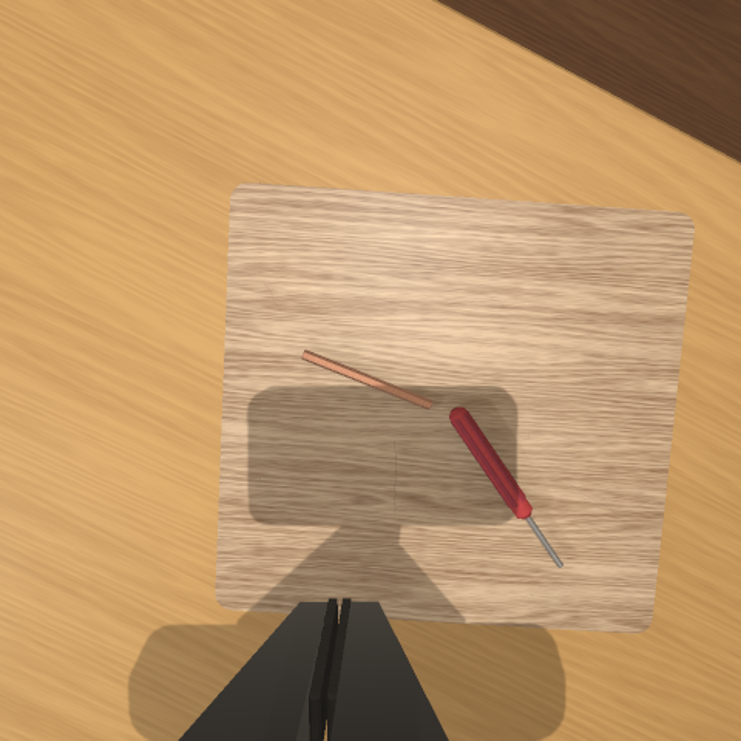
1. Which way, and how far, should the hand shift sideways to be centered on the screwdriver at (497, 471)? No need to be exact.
Seen from the wrist camera, the screwdriver at (497, 471) is offset from the fingertips by 7 centimeters right.
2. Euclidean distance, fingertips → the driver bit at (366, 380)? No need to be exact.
The gap between the jaw tips and the driver bit at (366, 380) is about 26 centimeters.
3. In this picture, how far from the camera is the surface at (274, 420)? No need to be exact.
From where the picture was taken, the surface at (274, 420) is about 40 centimeters away.
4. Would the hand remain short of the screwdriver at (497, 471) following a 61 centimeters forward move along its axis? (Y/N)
N
